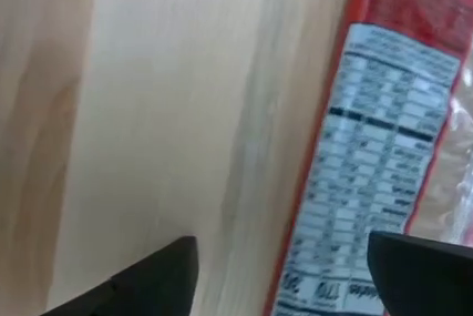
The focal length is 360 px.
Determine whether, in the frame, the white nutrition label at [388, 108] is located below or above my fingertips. above
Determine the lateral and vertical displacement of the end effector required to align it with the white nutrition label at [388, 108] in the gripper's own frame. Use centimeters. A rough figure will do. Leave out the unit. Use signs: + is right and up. (3, 4)
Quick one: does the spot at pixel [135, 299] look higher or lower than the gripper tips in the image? lower
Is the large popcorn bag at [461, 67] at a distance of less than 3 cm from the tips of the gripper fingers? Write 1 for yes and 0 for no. 0
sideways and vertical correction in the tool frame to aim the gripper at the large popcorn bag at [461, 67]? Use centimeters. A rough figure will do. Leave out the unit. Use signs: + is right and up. (6, 5)
